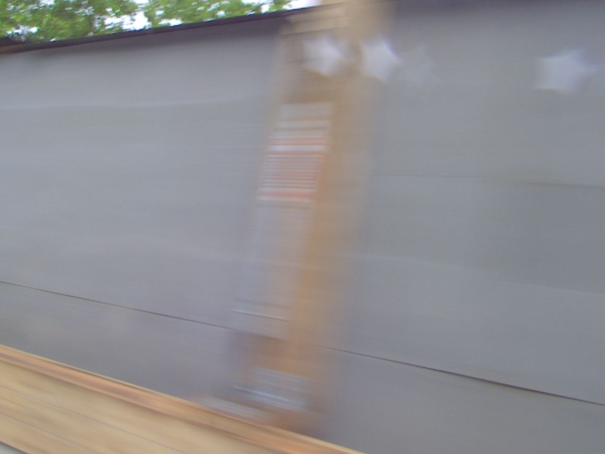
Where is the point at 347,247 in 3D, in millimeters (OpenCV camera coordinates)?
(164, 72, 2058)

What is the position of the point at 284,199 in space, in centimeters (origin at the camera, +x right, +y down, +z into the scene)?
(-7, -10, 214)

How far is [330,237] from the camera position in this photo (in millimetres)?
2099

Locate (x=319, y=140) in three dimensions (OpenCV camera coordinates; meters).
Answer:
(0.06, -0.32, 2.16)

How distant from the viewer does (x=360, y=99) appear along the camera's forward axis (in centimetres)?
212

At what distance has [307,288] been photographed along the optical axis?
2090 mm

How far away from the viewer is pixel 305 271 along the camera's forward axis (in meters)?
2.11

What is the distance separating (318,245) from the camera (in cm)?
209

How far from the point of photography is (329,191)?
7.02 feet

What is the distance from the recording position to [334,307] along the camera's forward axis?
2016 mm

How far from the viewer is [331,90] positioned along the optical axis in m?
2.15

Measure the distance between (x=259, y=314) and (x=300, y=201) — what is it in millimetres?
458

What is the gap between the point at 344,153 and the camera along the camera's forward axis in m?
2.13
